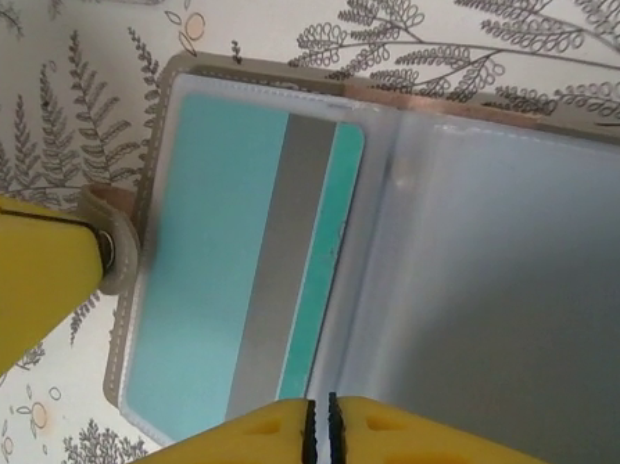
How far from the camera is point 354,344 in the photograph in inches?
4.42

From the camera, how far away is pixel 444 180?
4.03 inches

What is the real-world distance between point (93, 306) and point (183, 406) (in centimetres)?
5.7

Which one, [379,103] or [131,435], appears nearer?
[379,103]

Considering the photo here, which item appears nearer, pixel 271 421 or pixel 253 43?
pixel 271 421

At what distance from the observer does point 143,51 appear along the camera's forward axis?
15.8 cm

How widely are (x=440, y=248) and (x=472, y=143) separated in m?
0.021

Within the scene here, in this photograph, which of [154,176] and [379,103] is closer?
[379,103]

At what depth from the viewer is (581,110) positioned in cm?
9.4

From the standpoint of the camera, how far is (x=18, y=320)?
0.113 metres

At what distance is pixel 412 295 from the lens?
4.14 inches

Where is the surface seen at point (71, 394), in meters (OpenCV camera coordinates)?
(-0.079, 0.054, 0.181)

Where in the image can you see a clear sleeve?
[562,299]

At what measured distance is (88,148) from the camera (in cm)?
17.3

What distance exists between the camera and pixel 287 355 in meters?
0.118

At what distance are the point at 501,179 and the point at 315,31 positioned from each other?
5.7 cm

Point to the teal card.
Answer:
(215, 258)

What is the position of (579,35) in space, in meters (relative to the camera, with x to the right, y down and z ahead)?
(0.048, -0.035, 0.094)

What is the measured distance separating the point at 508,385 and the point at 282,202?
2.28 inches
